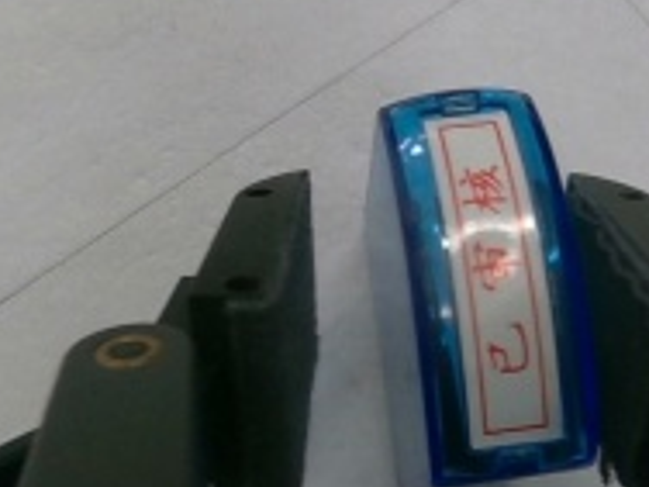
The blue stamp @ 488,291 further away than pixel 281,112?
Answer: nope
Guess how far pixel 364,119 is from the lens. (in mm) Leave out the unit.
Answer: 148
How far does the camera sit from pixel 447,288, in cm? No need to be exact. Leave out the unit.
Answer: 8
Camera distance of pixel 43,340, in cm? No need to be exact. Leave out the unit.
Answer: 14
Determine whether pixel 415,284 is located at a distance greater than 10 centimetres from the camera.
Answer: nope
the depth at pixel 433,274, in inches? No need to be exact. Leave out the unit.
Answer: 3
